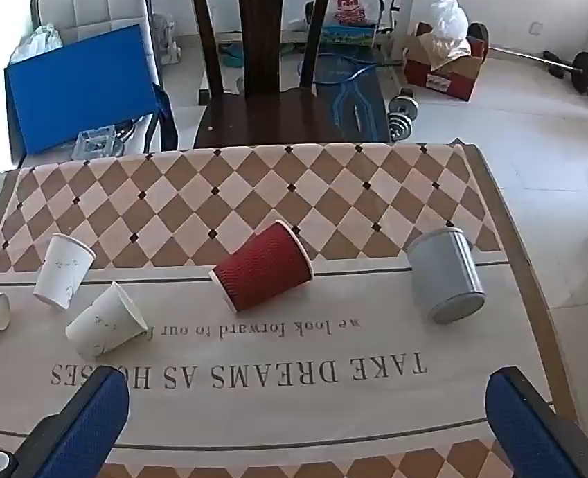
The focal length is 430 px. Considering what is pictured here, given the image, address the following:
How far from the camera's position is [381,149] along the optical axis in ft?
2.381

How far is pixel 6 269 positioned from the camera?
1.841 ft

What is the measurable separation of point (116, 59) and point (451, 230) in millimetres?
1075

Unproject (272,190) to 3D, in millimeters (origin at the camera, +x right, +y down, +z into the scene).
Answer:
(-33, -75, 661)

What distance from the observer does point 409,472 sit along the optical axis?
42.0 centimetres

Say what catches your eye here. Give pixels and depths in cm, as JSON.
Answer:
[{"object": "red cup", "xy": [261, 265], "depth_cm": 50.0}, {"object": "grey cup", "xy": [444, 275], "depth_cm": 49.9}]

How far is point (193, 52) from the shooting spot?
2.300 m

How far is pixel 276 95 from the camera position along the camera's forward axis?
53.48 inches

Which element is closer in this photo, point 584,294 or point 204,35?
point 204,35

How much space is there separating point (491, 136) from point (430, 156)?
1408mm

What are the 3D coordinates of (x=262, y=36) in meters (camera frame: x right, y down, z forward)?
(-0.101, -0.622, 1.209)

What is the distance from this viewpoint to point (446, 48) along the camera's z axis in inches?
73.04

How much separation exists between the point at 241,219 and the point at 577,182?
1.851m

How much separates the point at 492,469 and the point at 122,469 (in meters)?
0.432

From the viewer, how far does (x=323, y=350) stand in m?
0.510

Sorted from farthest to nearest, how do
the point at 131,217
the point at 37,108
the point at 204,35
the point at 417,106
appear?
1. the point at 417,106
2. the point at 204,35
3. the point at 37,108
4. the point at 131,217

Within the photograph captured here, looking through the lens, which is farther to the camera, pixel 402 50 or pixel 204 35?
pixel 402 50

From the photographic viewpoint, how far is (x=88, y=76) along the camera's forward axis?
109.5cm
